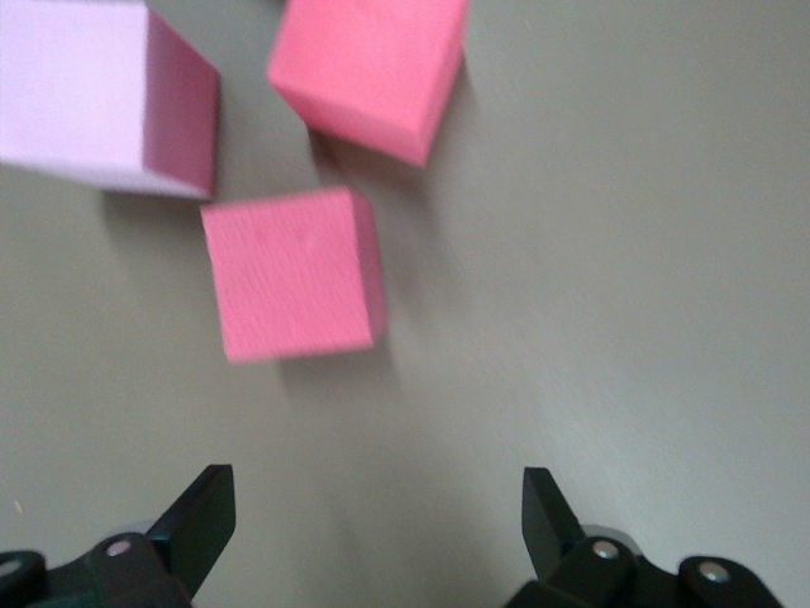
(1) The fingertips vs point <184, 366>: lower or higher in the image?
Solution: lower
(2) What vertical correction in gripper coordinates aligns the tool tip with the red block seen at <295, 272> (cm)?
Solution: up: 7.4 cm
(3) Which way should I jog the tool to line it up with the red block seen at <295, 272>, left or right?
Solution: left
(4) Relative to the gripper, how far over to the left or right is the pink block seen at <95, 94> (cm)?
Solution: left: 10.9 cm
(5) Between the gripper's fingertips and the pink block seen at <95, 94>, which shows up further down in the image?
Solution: the gripper's fingertips
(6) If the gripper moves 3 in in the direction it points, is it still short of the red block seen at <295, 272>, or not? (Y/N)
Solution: N
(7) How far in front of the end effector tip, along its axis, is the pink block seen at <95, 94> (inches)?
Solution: roughly 1.3 in
